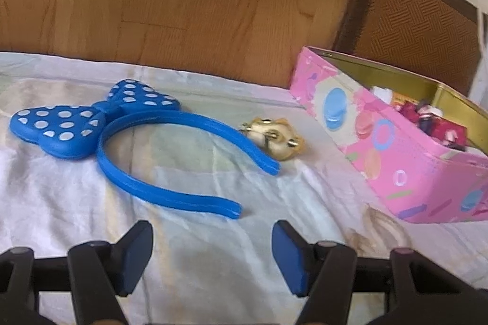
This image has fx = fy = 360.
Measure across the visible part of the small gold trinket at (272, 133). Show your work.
Actual span ≈ 5.0 cm
Opposite edges: (255, 118), (296, 155)
Span in the image = √((296 - 255)² + (155 - 118)²) = 55 px
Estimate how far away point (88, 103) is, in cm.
31.6
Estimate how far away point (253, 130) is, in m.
0.308
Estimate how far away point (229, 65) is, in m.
0.494
